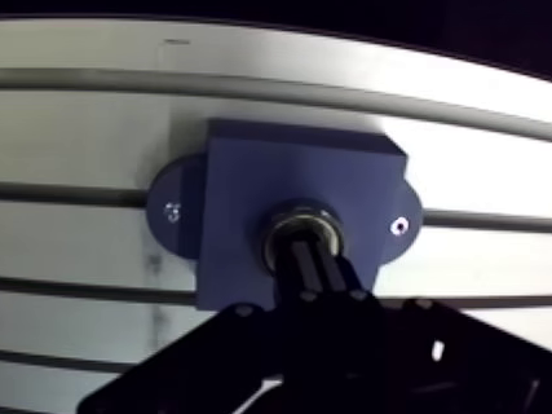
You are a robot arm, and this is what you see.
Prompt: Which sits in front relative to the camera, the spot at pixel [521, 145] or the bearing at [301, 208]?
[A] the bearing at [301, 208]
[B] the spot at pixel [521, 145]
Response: [A]

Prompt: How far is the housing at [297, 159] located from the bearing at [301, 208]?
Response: 0.018 m

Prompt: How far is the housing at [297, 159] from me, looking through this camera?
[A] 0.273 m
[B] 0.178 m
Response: [B]

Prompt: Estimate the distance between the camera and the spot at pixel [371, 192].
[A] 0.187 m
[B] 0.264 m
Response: [A]

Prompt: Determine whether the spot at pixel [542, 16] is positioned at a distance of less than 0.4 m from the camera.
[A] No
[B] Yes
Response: [B]

